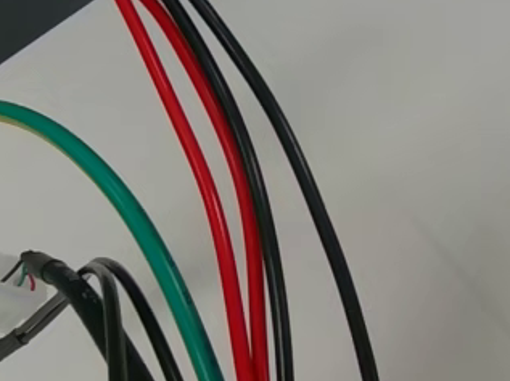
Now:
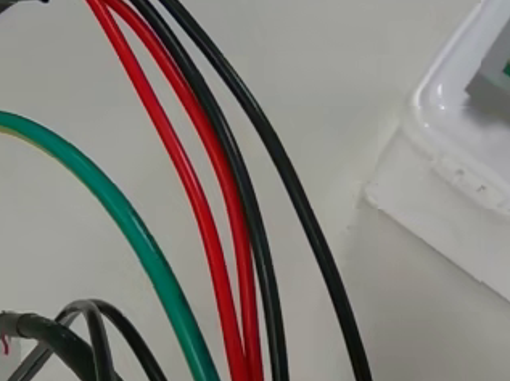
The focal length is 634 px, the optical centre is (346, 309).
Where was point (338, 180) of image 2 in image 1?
out of view
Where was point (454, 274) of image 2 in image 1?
out of view
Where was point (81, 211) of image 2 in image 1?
[391, 131]
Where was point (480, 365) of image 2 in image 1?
out of view
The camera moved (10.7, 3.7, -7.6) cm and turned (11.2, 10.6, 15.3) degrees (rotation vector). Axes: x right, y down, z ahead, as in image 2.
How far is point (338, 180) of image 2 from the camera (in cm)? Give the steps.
Match in image 1: out of view, so can't triangulate
Depth by eye ≈ 42.5 cm
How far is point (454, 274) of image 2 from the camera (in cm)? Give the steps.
Match in image 1: out of view, so can't triangulate
Depth by eye ≈ 42.8 cm
